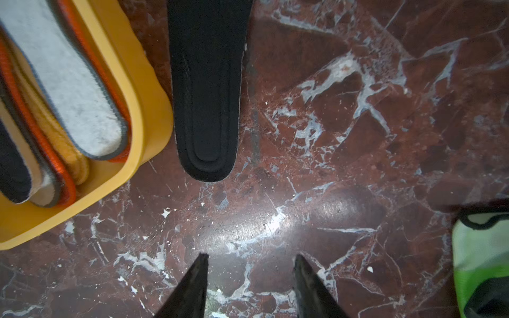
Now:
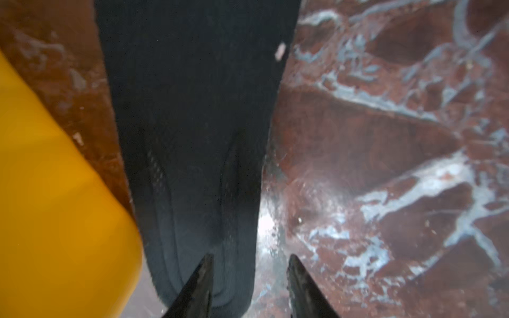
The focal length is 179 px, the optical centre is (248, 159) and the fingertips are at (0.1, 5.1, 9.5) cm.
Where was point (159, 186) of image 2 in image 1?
[186, 77]
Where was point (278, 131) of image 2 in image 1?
[252, 44]
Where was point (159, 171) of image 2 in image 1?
[187, 67]
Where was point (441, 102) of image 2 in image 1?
[334, 23]
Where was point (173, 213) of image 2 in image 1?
[193, 96]
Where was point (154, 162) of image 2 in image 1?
[185, 61]
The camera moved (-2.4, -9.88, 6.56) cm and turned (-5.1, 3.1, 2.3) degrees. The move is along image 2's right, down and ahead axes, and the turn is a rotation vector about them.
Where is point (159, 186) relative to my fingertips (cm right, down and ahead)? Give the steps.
In image 1: (186, 77)
Lens distortion: small, but non-square pixels can throw off triangulation
Depth by eye ≈ 9.6 cm
Right of the camera = (x − centre x) × depth / focal length = (159 − 248) × 9.6 / 179 = -4.8 cm
Down from the camera = (y − centre y) × depth / focal length = (186 − 159) × 9.6 / 179 = 1.4 cm
Offset = (right, down, depth) − fingertips = (-4.8, 1.4, 9.6) − (0.1, 5.1, 9.5) = (-4.9, -3.7, 0.1) cm
Would the fingertips close on that exact spot? no
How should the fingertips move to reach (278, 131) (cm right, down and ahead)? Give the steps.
In image 1: (252, 44)
Lens distortion: small, but non-square pixels can throw off triangulation
Depth by eye ≈ 8.7 cm
Right of the camera = (x − centre x) × depth / focal length = (278 − 248) × 8.7 / 179 = 1.5 cm
Down from the camera = (y − centre y) × depth / focal length = (131 − 159) × 8.7 / 179 = -1.4 cm
Offset = (right, down, depth) − fingertips = (1.5, -1.4, 8.7) − (0.1, 5.1, 9.5) = (1.4, -6.5, -0.8) cm
Would the fingertips close on that exact spot? no
